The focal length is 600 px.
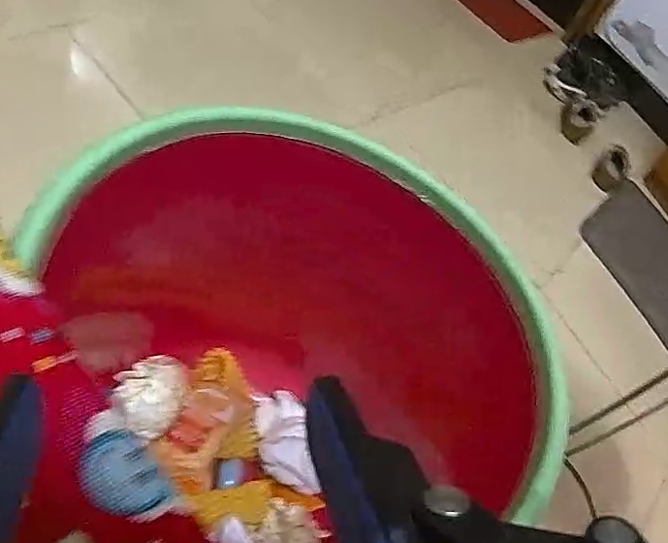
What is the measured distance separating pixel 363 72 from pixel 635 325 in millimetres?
869

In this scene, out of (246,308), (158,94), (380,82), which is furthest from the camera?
(380,82)

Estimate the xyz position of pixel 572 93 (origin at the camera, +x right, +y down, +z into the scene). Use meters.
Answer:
(0.761, -0.518, 1.684)

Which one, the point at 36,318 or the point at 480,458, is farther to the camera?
the point at 480,458

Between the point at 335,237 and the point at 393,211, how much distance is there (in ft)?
0.129

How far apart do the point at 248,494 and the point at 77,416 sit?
0.812ft

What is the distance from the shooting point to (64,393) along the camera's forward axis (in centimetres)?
15.8

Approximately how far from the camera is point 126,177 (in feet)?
0.836

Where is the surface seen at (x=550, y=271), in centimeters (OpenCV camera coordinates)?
(46.7, 0.4, 122.0)

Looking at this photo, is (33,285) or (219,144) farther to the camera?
(219,144)

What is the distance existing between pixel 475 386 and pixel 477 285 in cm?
5.2

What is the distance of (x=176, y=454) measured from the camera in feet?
1.188

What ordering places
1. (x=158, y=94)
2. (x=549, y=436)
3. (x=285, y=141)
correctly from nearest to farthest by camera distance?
(x=549, y=436) → (x=285, y=141) → (x=158, y=94)

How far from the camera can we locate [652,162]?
1825mm

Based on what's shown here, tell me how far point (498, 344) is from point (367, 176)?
0.363 feet

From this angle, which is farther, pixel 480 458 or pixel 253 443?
pixel 253 443

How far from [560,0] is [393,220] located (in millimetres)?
2281

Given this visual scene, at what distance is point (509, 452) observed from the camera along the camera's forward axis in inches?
10.01

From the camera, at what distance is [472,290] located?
0.311 metres

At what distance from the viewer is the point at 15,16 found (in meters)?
1.032

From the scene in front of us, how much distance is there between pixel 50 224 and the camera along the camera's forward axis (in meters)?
0.216

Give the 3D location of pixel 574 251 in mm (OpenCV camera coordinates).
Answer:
(561, -37, 1301)

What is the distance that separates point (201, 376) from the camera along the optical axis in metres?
0.435
